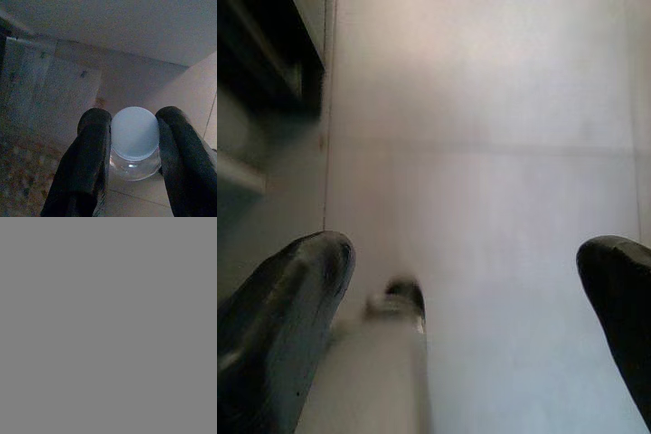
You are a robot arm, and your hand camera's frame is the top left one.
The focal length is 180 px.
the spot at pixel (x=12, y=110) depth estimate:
0.73 m
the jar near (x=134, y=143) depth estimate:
0.09 m
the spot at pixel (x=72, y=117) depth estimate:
0.68 m
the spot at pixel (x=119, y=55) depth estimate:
0.64 m
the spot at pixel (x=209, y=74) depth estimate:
0.60 m
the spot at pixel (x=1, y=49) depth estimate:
0.72 m
